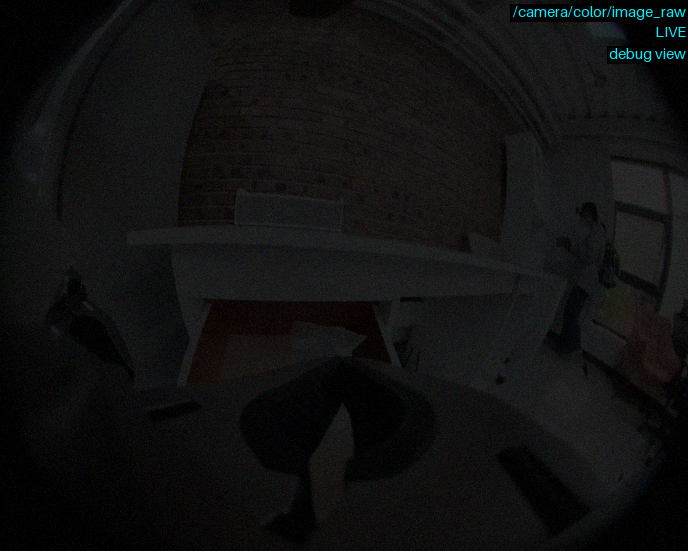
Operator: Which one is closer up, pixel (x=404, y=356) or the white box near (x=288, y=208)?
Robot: The white box near (x=288, y=208)
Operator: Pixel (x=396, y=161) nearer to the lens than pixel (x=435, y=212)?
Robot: Yes
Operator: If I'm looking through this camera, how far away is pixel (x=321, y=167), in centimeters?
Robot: 62.1cm
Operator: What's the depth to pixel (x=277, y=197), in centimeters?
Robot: 31.3cm
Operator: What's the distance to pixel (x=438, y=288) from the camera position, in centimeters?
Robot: 27.6cm
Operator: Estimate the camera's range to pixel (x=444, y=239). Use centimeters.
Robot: 93.9cm
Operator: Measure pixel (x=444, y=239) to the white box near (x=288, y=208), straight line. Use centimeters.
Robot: 98.5cm
